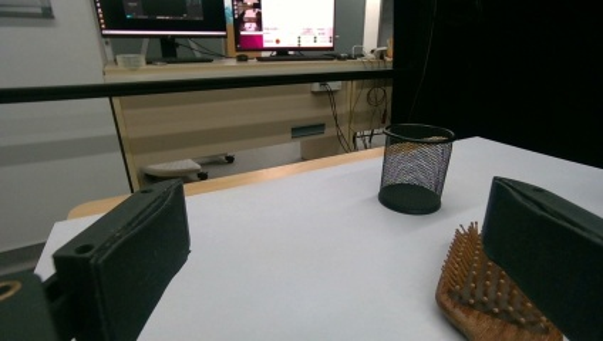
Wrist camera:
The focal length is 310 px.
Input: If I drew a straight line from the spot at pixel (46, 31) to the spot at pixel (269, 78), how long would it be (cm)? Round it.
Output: Roughly 76 centimetres.
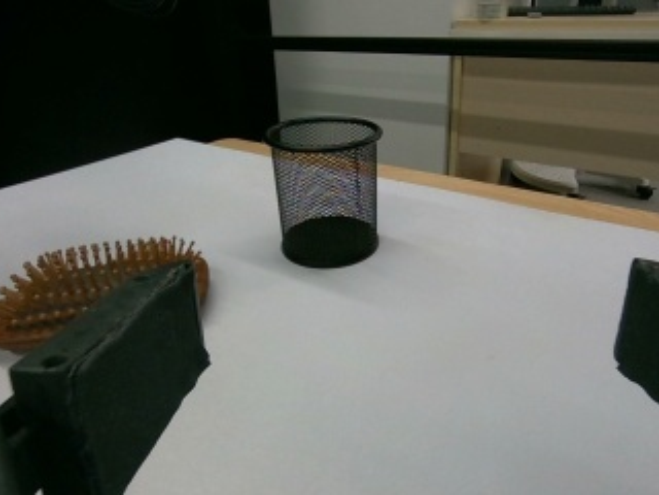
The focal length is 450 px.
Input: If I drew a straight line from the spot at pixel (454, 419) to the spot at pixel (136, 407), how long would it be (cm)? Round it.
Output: Roughly 18 centimetres.
